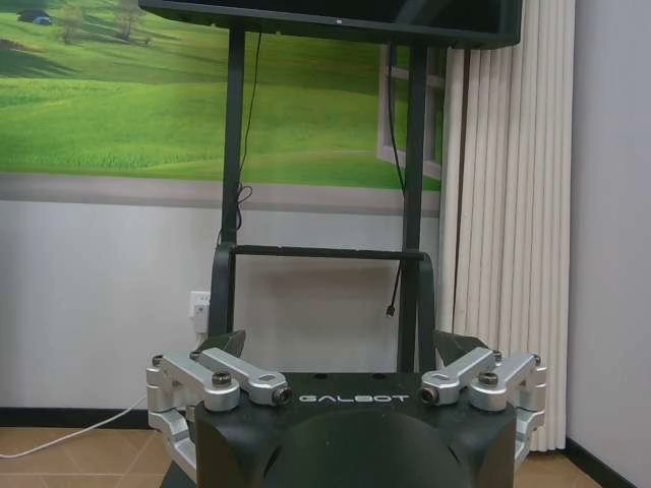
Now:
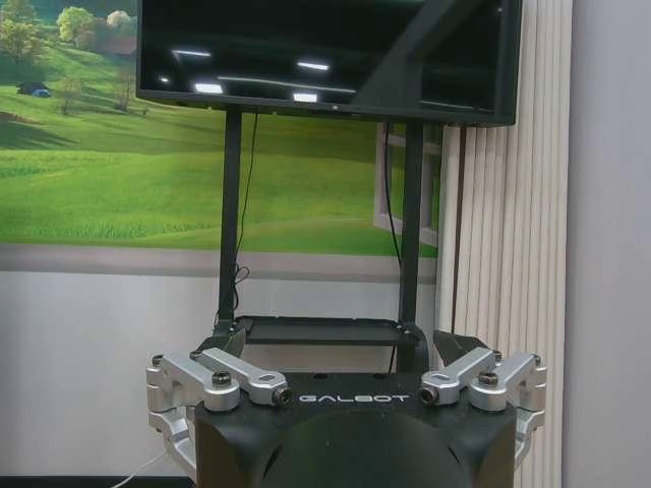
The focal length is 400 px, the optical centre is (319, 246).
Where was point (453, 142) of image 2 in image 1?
[456, 66]
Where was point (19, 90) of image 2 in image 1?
[20, 18]
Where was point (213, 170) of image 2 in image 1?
[216, 101]
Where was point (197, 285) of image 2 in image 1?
[199, 216]
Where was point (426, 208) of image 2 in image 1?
[430, 141]
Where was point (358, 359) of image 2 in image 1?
[361, 293]
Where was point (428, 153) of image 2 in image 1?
[431, 84]
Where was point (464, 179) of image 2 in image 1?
[468, 104]
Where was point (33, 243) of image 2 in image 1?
[34, 172]
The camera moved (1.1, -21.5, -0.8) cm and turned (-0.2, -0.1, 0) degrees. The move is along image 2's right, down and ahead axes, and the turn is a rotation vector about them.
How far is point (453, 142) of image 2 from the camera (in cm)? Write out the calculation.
Match in image 1: (456, 66)
Lens distortion: small
Corrected for the turn = (456, 66) rotated by (0.2, 0.1, 0) degrees = (457, 64)
Disparity in y = 64 - 142 = -78 px
Pixels from centre = 64 - 246 = -182 px
Depth = (focal length · move down - pixels from centre · move ahead) / disparity = (400 · (-21.5) - (-182) · (-0.8)) / (-78) = (-8600 - 145.6) / (-78) = -8745.6 / (-78) = 112.1 cm
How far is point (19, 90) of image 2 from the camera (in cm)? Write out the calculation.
Match in image 1: (20, 18)
Lens distortion: small
Corrected for the turn = (20, 18) rotated by (0.2, 0.1, 0) degrees = (20, 16)
Disparity in y = 16 - 90 = -74 px
Pixels from centre = 16 - 246 = -230 px
Depth = (focal length · move down - pixels from centre · move ahead) / disparity = (400 · (-21.5) - (-230) · (-0.8)) / (-74) = (-8600 - 184) / (-74) = -8784 / (-74) = 118.7 cm
